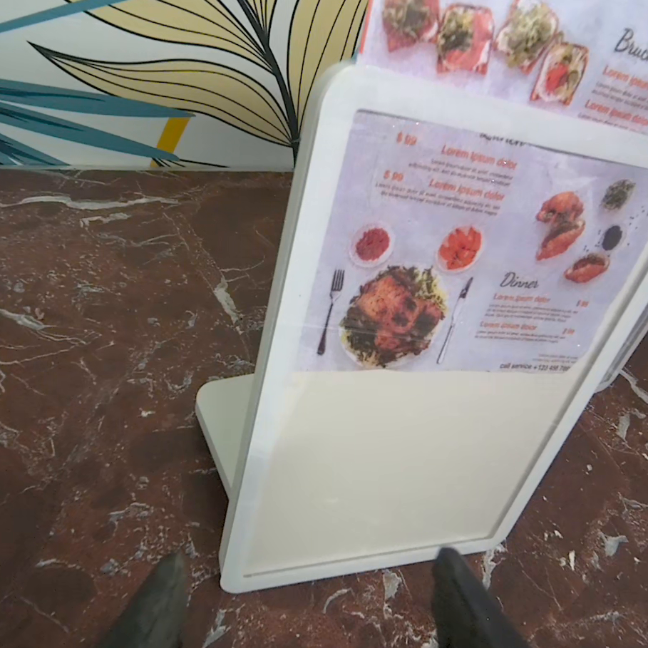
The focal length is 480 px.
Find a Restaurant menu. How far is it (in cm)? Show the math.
Position in the image: (487, 237)
Edge pixels: (468, 370), (517, 142)
Span in pixels = sqrt((517 - 468)**2 + (370 - 142)**2) = 233 px
Actual span ~ 8.6 cm
Depth = focal length * actual span / span in pixels = 480 * 8.6 / 233 = 17.7 cm
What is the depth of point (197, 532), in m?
0.244
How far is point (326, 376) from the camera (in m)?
0.184
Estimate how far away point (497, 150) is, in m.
0.153
